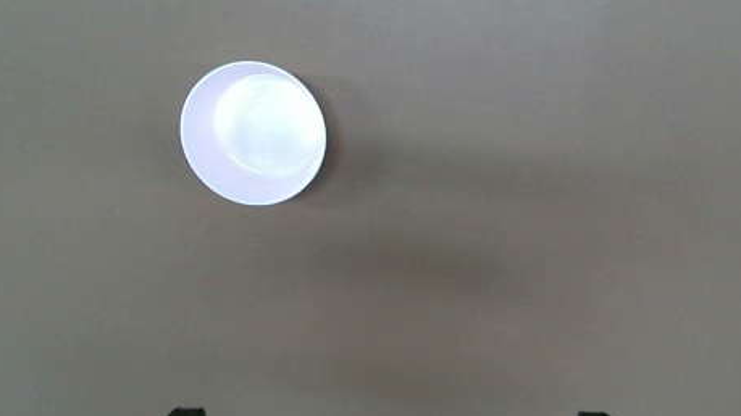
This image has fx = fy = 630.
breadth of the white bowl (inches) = 4.8
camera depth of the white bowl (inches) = 21.9
